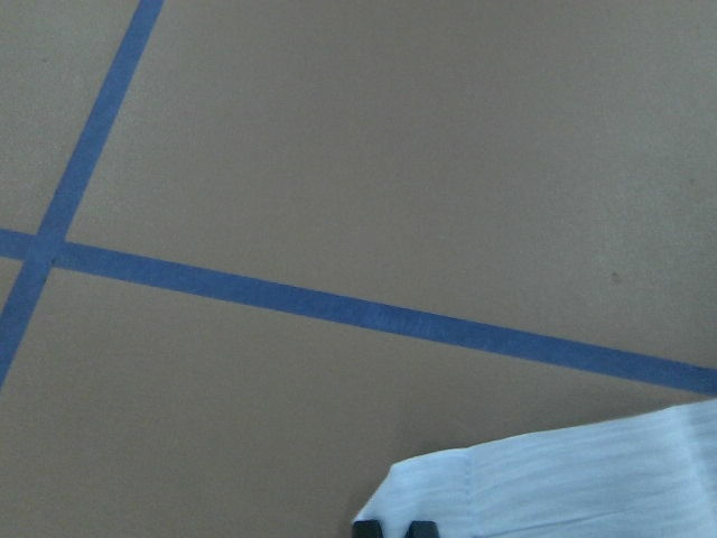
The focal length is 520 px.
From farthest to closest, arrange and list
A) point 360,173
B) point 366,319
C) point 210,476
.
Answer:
point 360,173 > point 366,319 > point 210,476

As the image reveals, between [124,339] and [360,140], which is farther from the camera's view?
[360,140]

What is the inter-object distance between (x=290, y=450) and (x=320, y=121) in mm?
125

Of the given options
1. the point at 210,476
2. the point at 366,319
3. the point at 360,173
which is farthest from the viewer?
the point at 360,173

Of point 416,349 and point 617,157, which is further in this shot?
point 617,157

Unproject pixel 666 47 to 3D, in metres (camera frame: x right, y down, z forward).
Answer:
(0.140, -0.103, 0.237)

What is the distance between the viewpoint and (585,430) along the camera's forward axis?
0.551ft

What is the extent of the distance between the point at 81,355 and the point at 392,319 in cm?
10.4

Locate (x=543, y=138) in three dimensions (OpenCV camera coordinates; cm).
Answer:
(7.6, -5.5, 21.4)

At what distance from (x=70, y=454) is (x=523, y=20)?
0.248 m

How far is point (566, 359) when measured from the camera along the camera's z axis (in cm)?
18.3

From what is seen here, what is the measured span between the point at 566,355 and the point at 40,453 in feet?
0.572

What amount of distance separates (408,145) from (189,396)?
0.407 ft

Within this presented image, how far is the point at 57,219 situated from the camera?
0.613 feet

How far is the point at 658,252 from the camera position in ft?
0.656

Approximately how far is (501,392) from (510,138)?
103 mm

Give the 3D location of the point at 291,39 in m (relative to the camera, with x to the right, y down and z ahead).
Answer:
(-0.029, -0.099, 0.222)

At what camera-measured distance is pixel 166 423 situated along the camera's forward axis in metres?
0.166

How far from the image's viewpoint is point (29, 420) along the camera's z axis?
163mm

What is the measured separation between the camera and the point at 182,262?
0.185 metres

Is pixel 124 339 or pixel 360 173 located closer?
pixel 124 339

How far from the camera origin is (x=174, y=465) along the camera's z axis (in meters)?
0.162

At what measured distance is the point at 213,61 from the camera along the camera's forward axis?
8.49 inches
